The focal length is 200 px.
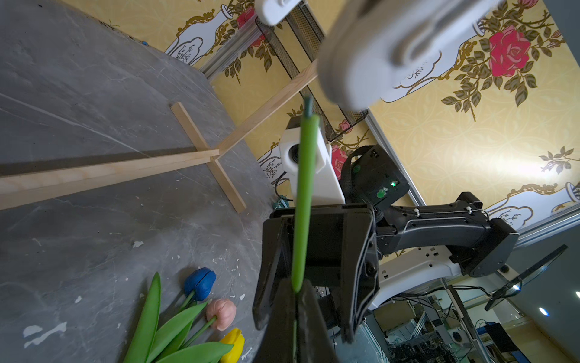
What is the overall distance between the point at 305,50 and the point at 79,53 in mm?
568

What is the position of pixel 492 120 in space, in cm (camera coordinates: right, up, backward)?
(63.3, 16.3, -63.5)

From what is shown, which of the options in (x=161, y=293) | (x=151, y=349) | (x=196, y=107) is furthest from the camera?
(x=196, y=107)

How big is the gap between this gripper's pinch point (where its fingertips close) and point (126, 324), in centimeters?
22.7

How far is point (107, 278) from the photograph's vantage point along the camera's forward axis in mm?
215

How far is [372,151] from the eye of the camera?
249mm

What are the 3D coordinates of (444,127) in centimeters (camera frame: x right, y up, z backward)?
(50.1, 14.9, -66.4)

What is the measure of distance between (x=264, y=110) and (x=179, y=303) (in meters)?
0.331

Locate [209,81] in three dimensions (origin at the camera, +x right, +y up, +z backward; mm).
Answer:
(-312, 334, -766)

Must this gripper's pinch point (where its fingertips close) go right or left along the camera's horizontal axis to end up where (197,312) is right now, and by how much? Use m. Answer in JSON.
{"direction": "left", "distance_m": 0.120}

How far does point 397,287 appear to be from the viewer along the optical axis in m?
0.388

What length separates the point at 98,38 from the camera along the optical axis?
376mm

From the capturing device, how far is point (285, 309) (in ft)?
0.245

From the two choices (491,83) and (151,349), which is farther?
(491,83)

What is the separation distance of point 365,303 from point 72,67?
18.60 inches

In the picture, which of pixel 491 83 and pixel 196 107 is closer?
pixel 196 107

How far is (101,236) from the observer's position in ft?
0.753

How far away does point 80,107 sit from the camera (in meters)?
0.283

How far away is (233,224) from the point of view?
0.439 metres

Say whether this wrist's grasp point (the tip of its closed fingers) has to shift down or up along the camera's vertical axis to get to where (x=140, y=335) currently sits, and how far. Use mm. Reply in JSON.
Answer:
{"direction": "down", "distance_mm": 102}

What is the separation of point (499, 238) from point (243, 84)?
796 mm

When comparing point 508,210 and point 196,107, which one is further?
point 508,210

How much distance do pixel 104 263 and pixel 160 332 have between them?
93mm

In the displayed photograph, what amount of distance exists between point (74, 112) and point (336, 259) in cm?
37.4

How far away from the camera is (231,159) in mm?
579

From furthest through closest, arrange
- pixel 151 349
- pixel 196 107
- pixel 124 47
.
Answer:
pixel 196 107
pixel 124 47
pixel 151 349

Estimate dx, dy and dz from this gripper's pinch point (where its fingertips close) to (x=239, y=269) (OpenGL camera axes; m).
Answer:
(-0.100, -0.117, -0.291)
